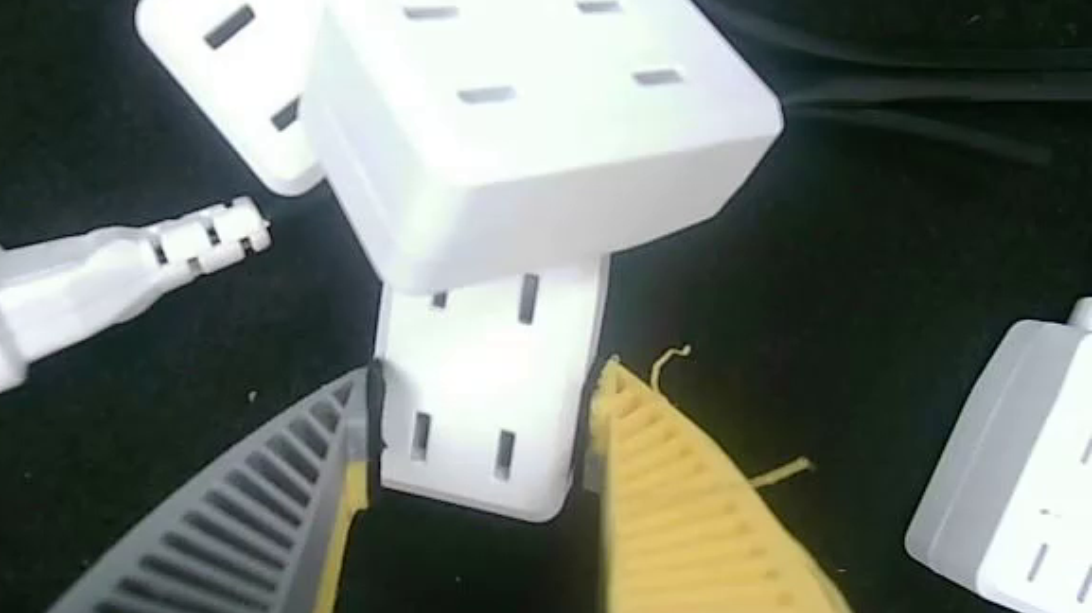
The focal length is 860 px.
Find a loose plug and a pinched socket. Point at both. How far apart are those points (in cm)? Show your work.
Loose plug: at (91, 290), depth ≈ 13.7 cm
Pinched socket: at (483, 422), depth ≈ 13.5 cm
Offset in the image plane ≈ 6.5 cm
Depth offset = 13.7 - 13.5 = 0.2 cm
Total distance = √(offset in the image plane² + depth offset²) = √(6.5² + 0.2²) = 6.5 cm
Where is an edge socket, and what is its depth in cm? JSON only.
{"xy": [1017, 479], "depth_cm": 15.2}
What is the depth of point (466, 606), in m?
0.178
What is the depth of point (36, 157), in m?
0.162
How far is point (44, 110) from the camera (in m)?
0.161
